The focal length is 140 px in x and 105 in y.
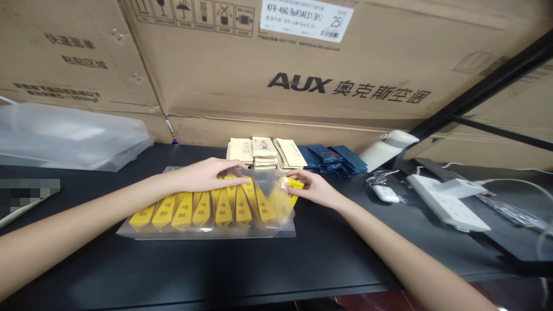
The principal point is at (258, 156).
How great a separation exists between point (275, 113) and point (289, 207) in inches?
11.39

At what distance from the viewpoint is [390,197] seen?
0.340m

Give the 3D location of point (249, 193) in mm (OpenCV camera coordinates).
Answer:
(-16, 90, 246)

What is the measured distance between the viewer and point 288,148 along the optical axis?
1.199 feet

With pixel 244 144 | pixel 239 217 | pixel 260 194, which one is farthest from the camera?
pixel 244 144

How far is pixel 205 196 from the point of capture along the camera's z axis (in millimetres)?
231

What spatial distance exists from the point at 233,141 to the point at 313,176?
236 millimetres

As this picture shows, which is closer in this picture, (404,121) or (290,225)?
(290,225)

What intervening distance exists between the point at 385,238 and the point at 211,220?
26.9 cm

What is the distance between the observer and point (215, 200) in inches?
8.86

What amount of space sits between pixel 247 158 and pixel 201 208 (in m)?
0.162

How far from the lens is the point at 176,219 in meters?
0.193

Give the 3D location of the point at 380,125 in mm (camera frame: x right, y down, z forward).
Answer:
(356, -119, 396)

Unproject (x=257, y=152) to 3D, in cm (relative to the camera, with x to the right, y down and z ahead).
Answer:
(-0.3, -1.3, 31.1)

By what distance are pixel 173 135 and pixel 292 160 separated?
35.1 centimetres

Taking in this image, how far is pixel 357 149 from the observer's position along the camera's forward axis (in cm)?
46.3

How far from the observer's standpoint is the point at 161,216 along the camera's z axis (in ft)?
0.639

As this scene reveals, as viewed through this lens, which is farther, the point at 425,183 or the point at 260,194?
the point at 425,183

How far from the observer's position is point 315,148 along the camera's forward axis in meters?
0.416

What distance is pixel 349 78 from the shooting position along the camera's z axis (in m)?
0.281

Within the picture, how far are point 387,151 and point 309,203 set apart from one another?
11.90 inches

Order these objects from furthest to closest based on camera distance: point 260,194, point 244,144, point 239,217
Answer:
point 244,144
point 260,194
point 239,217

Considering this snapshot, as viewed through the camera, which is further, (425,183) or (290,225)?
(425,183)
